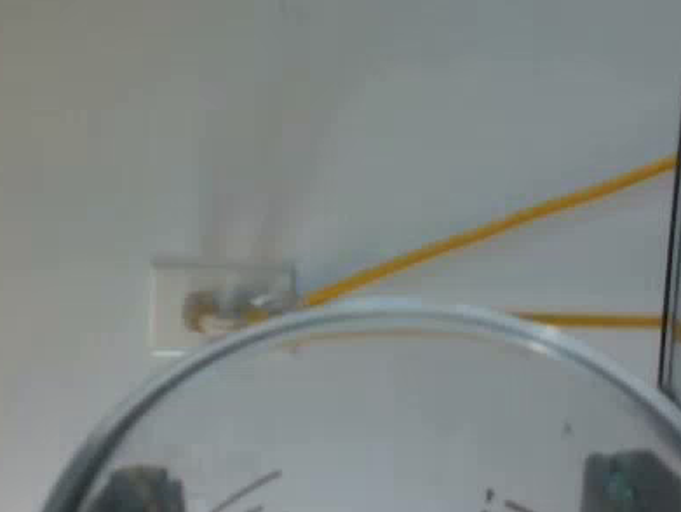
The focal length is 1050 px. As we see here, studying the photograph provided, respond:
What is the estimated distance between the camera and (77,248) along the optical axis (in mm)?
874

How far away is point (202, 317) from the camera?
864 mm

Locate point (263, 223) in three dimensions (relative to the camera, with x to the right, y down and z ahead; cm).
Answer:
(-6.4, -2.7, 88.5)

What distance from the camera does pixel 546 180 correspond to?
901mm

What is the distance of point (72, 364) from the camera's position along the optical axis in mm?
880

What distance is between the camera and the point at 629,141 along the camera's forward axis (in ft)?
2.973

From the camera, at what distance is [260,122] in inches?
34.54

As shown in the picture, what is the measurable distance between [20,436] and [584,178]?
523 millimetres

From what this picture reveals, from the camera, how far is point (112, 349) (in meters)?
0.882

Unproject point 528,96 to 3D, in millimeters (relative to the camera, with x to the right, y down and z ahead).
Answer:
(158, -134, 894)

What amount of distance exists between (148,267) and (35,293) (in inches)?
3.71

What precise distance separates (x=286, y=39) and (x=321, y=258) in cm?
18.2

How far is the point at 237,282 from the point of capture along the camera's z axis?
0.886 m

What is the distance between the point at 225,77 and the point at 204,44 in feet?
0.100

